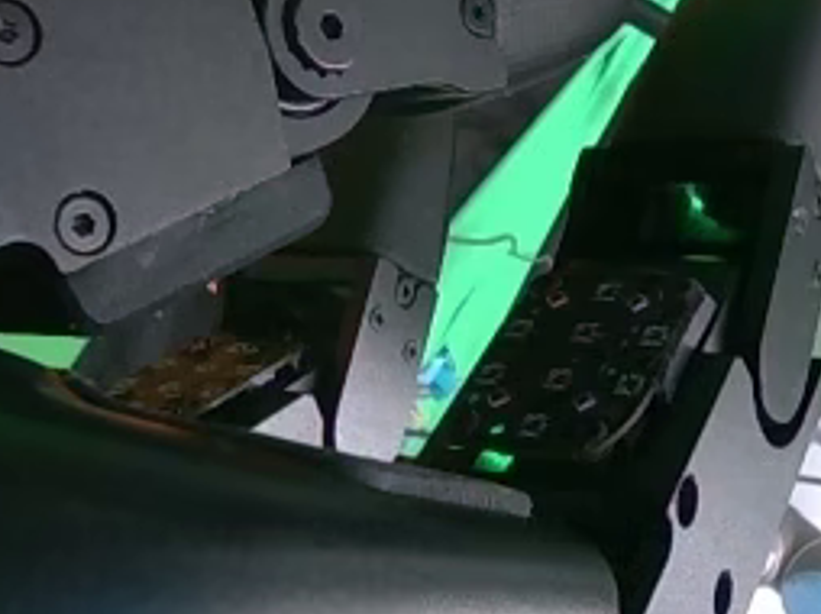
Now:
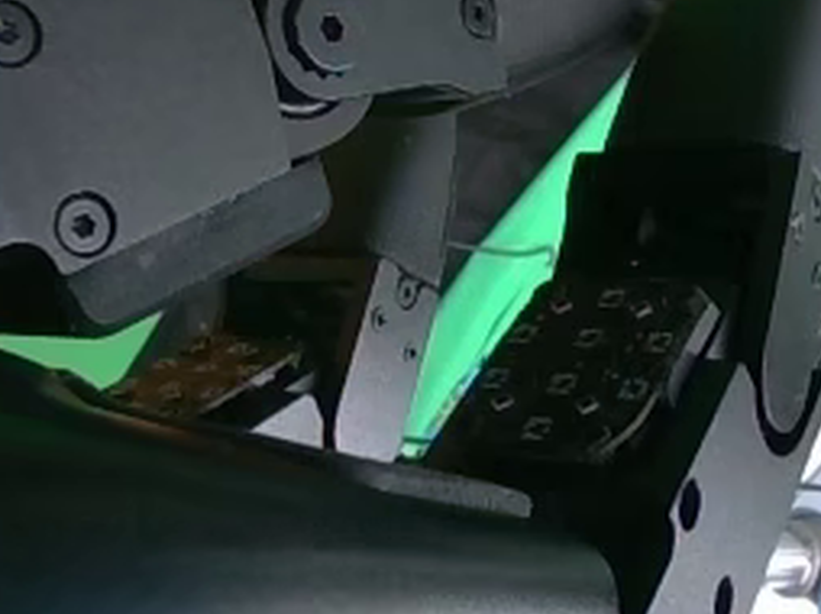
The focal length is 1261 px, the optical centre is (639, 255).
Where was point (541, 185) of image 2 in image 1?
[502, 174]
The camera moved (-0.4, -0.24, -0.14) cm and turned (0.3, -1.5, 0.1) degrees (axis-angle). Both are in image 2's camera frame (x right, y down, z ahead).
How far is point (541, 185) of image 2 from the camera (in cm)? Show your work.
Same point in image 1: (502, 174)
Lens distortion: small
Without the rotation = (502, 174) rotated by (-0.3, 1.5, -0.1) degrees = (535, 181)
Disparity in x = 535 - 541 = -6 px, too small to triangulate
Depth ~ 94.0 cm
